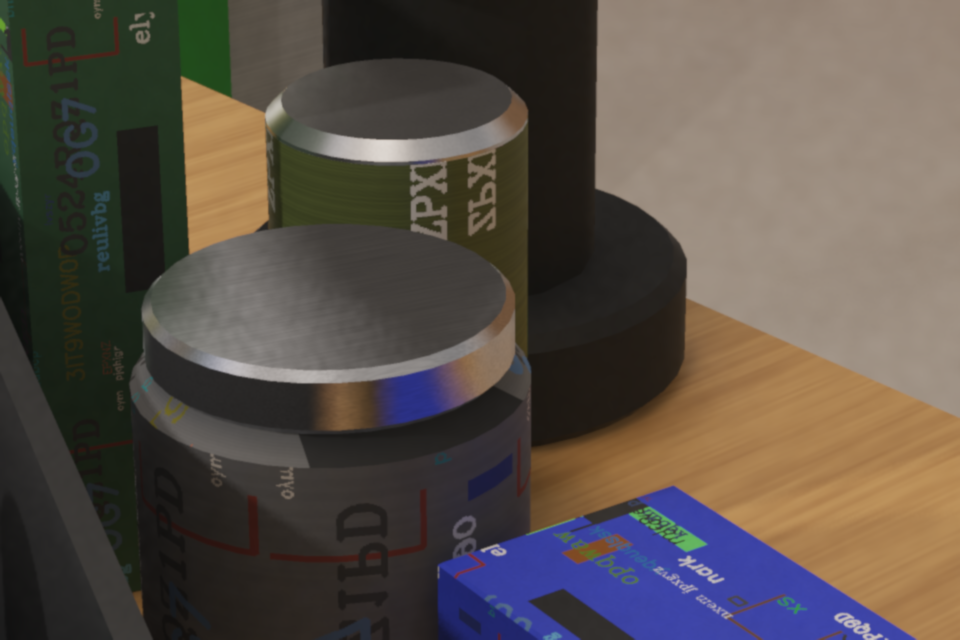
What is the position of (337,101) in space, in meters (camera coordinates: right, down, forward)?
(-0.036, -0.055, 0.758)

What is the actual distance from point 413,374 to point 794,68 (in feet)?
8.710

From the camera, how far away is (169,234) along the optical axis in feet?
2.436

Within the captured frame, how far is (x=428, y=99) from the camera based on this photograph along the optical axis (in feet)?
2.491

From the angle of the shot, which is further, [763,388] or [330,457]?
[763,388]

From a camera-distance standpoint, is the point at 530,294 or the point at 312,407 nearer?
the point at 312,407

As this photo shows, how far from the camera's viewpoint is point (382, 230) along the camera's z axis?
696mm

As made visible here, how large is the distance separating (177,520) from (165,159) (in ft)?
0.379

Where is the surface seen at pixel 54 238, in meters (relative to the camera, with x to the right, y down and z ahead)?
(-0.103, -0.020, 0.732)

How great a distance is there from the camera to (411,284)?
0.669 m

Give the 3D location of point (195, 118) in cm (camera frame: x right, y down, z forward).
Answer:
(-10.2, -7.2, 108.8)

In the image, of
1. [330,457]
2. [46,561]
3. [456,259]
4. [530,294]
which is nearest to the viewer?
[46,561]

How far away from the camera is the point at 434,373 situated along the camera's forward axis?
0.635 metres

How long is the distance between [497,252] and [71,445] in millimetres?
117

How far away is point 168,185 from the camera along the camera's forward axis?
2.419ft

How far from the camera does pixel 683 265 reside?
888mm

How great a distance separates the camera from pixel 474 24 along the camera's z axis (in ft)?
2.698

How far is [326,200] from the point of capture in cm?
74.1

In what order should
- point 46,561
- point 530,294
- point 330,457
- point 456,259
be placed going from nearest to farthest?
1. point 46,561
2. point 330,457
3. point 456,259
4. point 530,294

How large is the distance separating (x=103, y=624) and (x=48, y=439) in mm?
70

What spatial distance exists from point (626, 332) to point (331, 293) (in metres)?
0.201

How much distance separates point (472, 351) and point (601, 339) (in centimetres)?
20.7
